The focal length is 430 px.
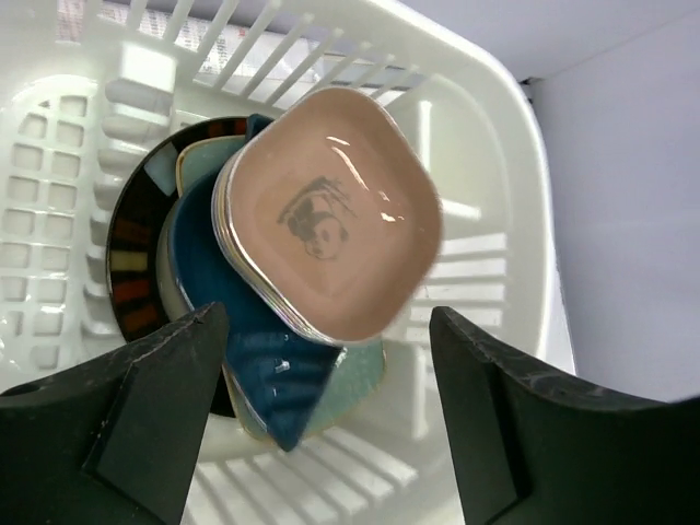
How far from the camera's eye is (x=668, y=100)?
21.55 inches

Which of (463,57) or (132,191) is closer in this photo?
(132,191)

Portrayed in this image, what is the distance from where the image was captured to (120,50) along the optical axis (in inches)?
10.86

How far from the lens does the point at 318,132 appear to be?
0.911ft

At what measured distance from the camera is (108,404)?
7.8cm

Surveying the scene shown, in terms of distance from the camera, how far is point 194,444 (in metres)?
0.122

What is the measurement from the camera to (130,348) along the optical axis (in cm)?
10.2

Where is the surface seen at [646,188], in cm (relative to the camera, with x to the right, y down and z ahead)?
(41.8, -10.7, 58.2)

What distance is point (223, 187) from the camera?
233 mm

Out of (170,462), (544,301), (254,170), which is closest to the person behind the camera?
(170,462)

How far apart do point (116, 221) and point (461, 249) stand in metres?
0.282

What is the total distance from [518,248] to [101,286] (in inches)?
12.16

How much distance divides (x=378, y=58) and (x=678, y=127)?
18.73 inches

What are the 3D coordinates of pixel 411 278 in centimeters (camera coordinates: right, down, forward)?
(4.8, 0.8, 29.8)

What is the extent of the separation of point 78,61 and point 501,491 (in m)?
0.339

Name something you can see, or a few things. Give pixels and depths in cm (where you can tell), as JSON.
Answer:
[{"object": "black striped plate", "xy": [137, 252], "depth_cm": 26.5}, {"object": "label", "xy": [224, 49], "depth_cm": 29.7}, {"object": "mint-green tray", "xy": [356, 377], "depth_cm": 33.5}, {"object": "brown plate", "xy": [328, 219], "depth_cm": 29.4}, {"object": "dark blue plate", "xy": [235, 328]}]

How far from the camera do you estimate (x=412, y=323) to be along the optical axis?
1.320ft
